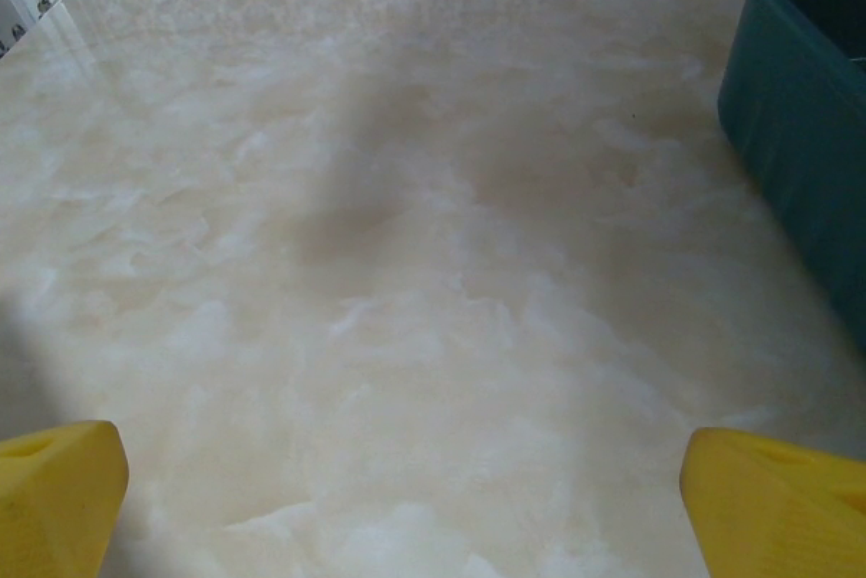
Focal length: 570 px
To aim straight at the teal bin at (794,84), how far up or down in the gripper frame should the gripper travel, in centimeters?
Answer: Go 4.3 centimeters up.
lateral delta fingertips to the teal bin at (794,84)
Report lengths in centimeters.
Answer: Roughly 11.6 centimeters to the right for the teal bin at (794,84).
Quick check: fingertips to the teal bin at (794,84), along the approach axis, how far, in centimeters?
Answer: Something like 10.1 centimeters.
